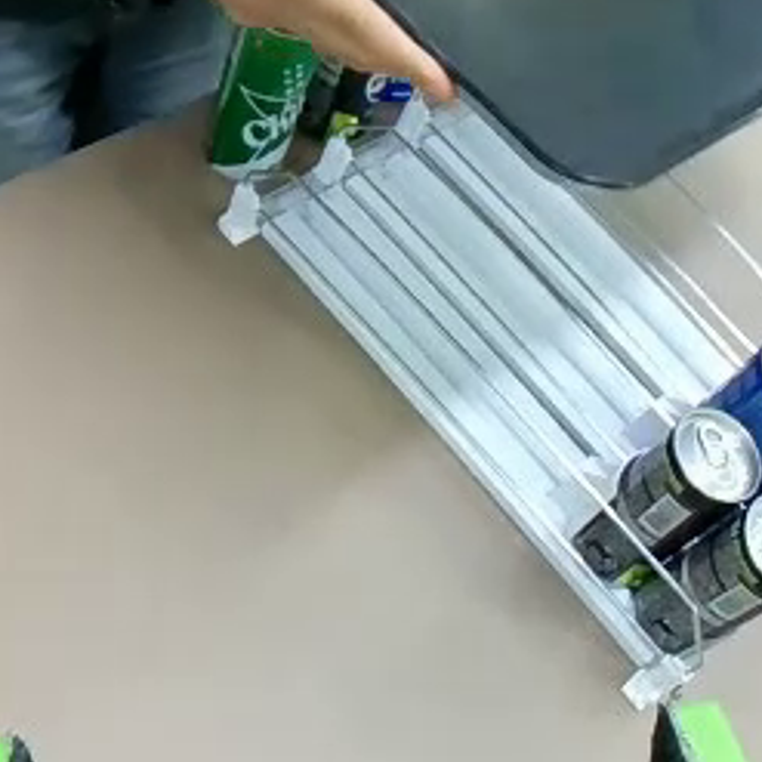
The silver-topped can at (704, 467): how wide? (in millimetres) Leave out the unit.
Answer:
51
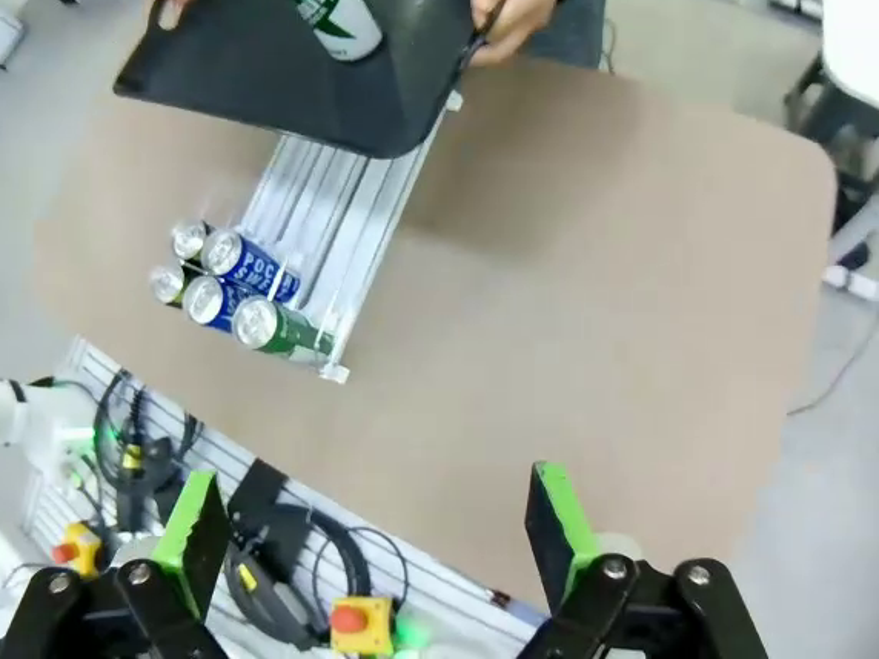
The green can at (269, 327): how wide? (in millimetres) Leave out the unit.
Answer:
48
